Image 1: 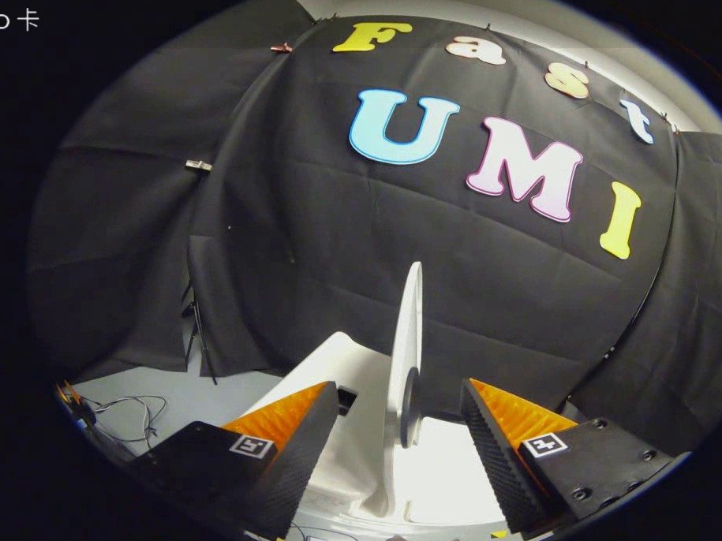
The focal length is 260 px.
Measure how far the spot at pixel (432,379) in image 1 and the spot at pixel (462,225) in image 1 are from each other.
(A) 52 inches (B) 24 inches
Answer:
(B)
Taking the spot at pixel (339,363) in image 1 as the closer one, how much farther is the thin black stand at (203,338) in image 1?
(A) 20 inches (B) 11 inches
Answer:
(A)
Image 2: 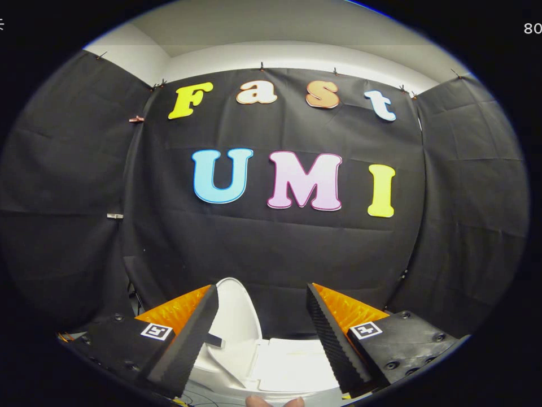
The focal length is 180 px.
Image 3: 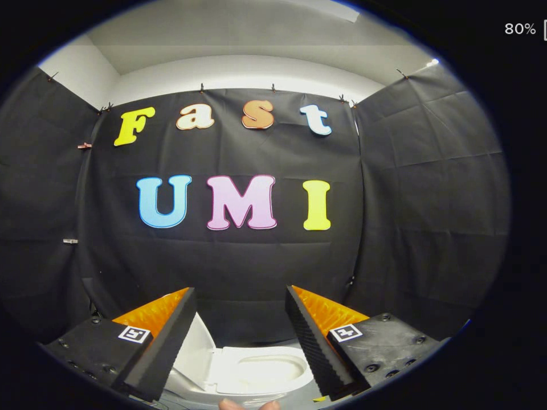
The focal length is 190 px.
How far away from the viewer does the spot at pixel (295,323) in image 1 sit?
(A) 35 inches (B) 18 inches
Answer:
(A)
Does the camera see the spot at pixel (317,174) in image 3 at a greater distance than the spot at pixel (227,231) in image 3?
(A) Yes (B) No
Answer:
(A)
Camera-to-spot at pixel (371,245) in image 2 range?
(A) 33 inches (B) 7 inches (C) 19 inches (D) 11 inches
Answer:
(A)
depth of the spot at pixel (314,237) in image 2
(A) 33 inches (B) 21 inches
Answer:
(A)
